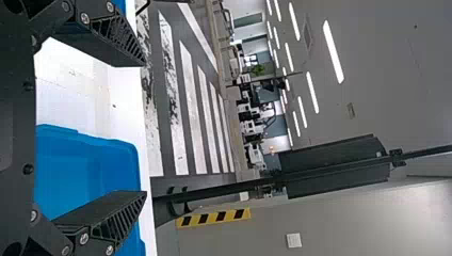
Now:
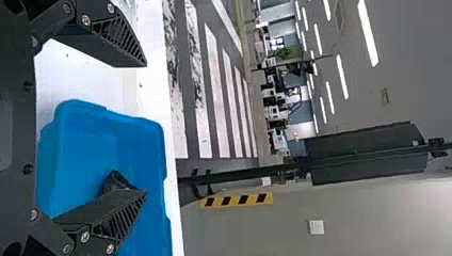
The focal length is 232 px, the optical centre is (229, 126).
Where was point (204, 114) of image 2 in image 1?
[179, 130]
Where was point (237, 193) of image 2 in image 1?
[214, 210]
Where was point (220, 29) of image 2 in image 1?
[195, 46]
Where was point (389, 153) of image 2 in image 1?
[356, 164]
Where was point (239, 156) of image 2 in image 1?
[216, 172]
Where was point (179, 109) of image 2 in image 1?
[154, 126]
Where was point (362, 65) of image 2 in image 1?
[330, 82]
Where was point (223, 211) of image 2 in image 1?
[201, 229]
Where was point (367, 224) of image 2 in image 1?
[341, 234]
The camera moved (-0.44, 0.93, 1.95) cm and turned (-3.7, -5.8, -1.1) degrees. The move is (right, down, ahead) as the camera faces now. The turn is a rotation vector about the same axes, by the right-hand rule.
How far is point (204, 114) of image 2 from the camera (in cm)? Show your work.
In image 1: (179, 130)
Lens distortion: small
With the camera's turn undone = (179, 130) rotated by (3.7, 5.8, 1.1) degrees = (203, 114)
Shift in x = 203 - 204 = -1 px, too small to triangulate
Estimated depth: about 311.0 cm
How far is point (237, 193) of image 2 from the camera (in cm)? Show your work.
In image 1: (214, 210)
Lens distortion: small
With the camera's turn undone = (214, 210) rotated by (3.7, 5.8, 1.1) degrees = (236, 193)
Shift in x = 236 - 237 = -1 px, too small to triangulate
Estimated depth: about 251.7 cm
